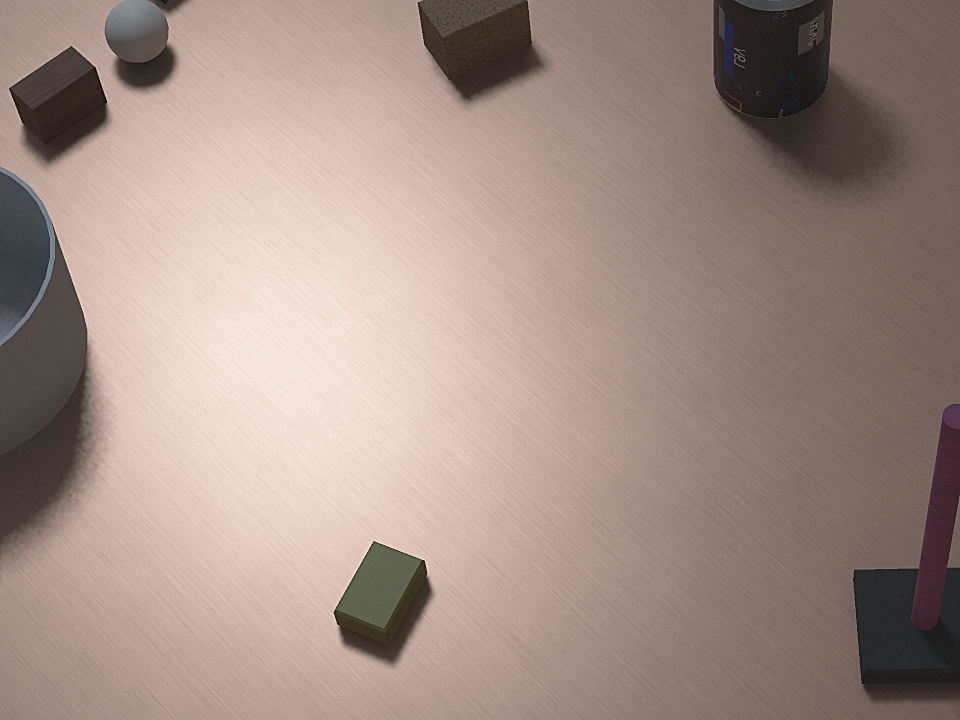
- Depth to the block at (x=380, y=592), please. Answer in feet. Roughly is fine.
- That's 4 ft.
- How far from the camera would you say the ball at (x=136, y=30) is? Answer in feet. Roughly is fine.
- About 5 ft.
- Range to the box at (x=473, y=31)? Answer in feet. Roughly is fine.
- Its depth is about 5 ft.
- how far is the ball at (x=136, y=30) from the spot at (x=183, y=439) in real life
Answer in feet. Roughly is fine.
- About 1 ft apart.
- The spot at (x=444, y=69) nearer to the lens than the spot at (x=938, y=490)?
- Nope
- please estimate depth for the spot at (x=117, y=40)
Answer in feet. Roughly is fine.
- 5 ft.
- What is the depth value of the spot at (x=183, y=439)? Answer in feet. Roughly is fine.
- It's roughly 4 ft from the lens.
